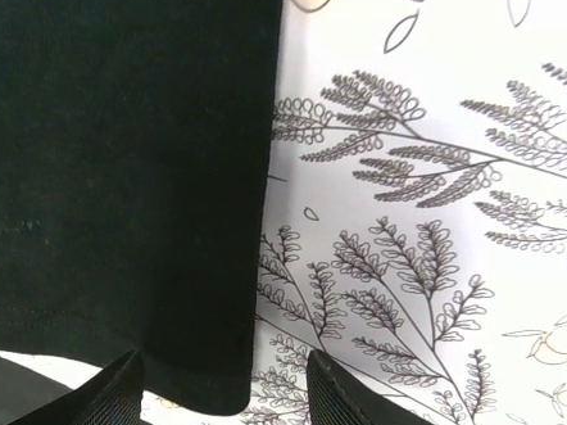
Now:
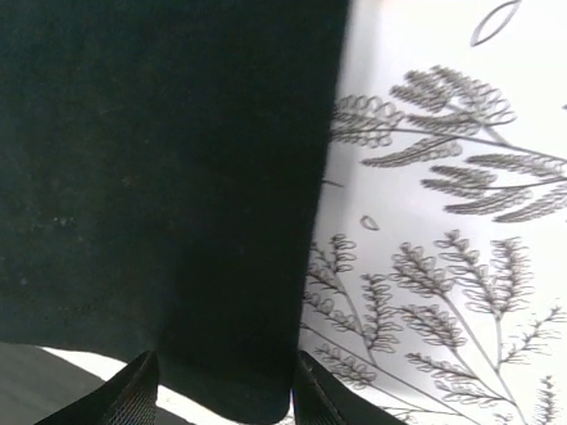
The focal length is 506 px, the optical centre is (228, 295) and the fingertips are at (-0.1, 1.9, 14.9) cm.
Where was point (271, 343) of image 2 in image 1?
[233, 335]
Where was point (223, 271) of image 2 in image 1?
[183, 266]
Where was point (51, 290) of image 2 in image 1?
[18, 294]
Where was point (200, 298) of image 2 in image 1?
[162, 294]
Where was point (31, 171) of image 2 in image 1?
out of view
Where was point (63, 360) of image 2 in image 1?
[28, 369]
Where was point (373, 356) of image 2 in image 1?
[323, 343]
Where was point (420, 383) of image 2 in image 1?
[367, 367]
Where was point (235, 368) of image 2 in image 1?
[197, 362]
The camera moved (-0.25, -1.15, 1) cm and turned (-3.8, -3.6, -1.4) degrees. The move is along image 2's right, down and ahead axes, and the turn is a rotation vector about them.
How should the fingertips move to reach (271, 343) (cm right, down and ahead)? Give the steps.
In image 1: (233, 335)
Lens distortion: small
Corrected for the turn = (233, 335) rotated by (3.8, 3.6, 1.4) degrees = (264, 302)
Disparity in y = 302 - 343 = -41 px
Pixels from centre = 302 - 295 = 7 px
Depth = (focal length * move down - pixels from centre * move ahead) / disparity = (506 * (-1.15) - 7 * 1) / (-41) = (-581.9 - 7) / (-41) = -588.9 / (-41) = 14.4 cm
Right of the camera = (x - centre x) * depth / focal length = (271 - 228) * 14.4 / 506 = 1.2 cm
Down from the camera = (y - centre y) * depth / focal length = (343 - 295) * 14.4 / 506 = 1.4 cm
Offset = (right, down, depth) - fingertips = (1.2, 1.4, 14.4) - (-0.1, 1.9, 14.9) = (1.3, -0.5, -0.5) cm
If I closed now, would that point be between the fingertips? yes
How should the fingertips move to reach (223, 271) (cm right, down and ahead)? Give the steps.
In image 1: (183, 266)
Lens distortion: small
Corrected for the turn = (183, 266) rotated by (3.8, 3.6, 1.4) degrees = (216, 232)
Disparity in y = 232 - 271 = -39 px
Pixels from centre = 232 - 295 = -63 px
Depth = (focal length * move down - pixels from centre * move ahead) / disparity = (506 * (-1.15) - (-63) * 1) / (-39) = (-581.9 - (-63)) / (-39) = -518.9 / (-39) = 13.3 cm
Right of the camera = (x - centre x) * depth / focal length = (223 - 228) * 13.3 / 506 = -0.1 cm
Down from the camera = (y - centre y) * depth / focal length = (271 - 295) * 13.3 / 506 = -0.6 cm
Offset = (right, down, depth) - fingertips = (-0.1, -0.6, 13.3) - (-0.1, 1.9, 14.9) = (0.0, -2.5, -1.6) cm
If I closed now, would that point be between the fingertips? no
